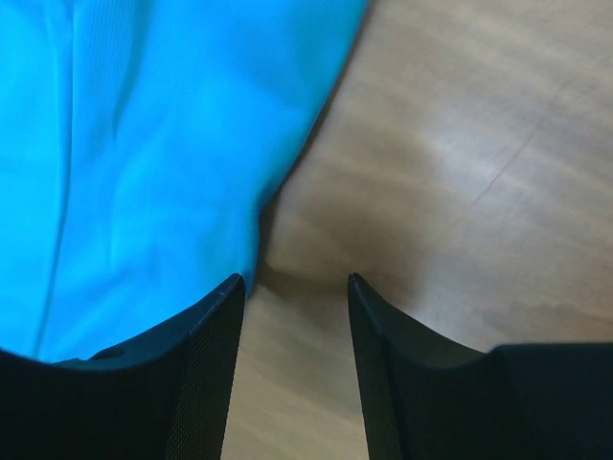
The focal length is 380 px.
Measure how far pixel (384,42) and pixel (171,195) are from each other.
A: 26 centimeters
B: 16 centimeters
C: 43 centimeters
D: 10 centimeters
D
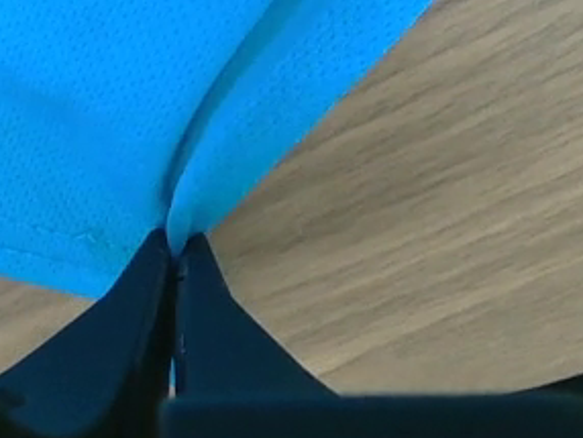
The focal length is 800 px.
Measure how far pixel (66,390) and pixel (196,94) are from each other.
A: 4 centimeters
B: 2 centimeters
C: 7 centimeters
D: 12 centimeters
C
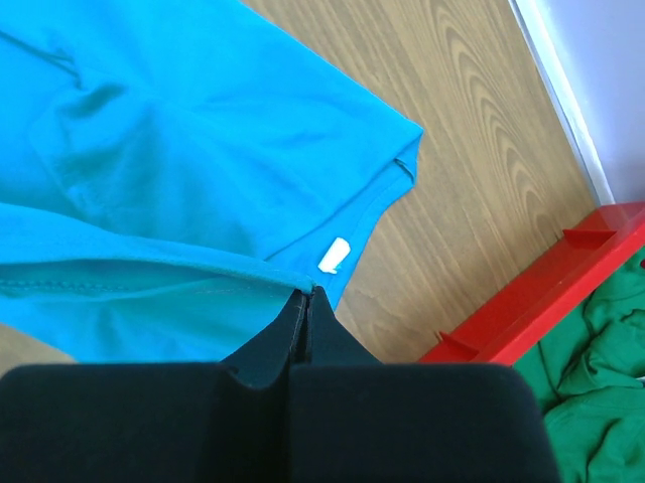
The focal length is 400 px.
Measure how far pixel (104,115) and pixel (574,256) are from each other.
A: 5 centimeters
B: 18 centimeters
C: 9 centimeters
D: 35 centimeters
D
